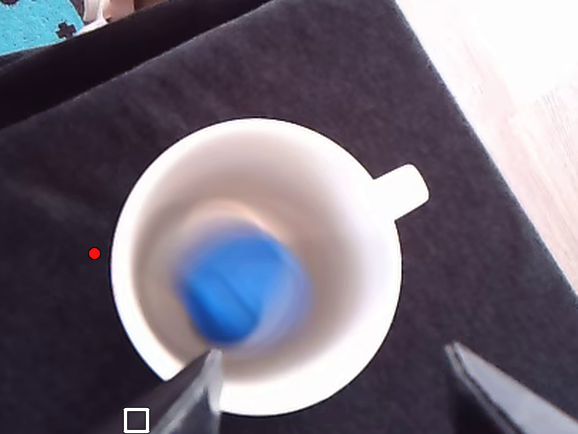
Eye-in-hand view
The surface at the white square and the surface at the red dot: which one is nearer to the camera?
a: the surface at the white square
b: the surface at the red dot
a
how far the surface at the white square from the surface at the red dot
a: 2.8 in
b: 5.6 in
b
